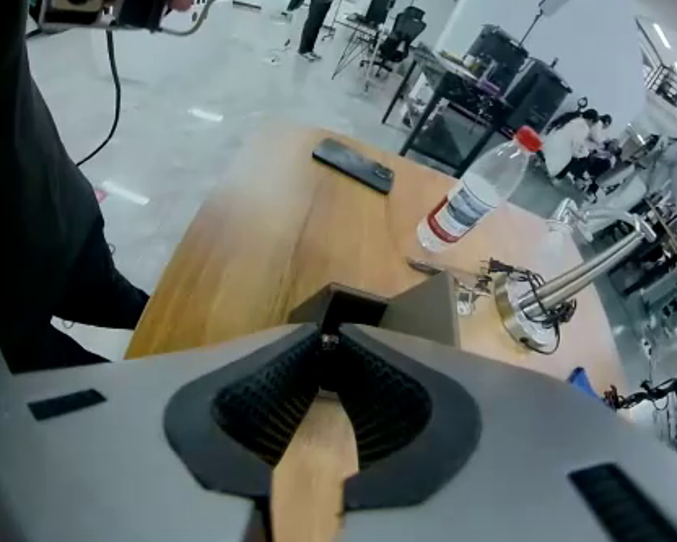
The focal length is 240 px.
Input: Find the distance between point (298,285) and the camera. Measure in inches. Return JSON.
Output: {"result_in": 11.4}
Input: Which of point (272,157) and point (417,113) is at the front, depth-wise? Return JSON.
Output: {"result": "point (272,157)"}
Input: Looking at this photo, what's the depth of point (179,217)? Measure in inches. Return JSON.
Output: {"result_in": 43.7}
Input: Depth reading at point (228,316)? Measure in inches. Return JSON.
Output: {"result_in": 9.7}
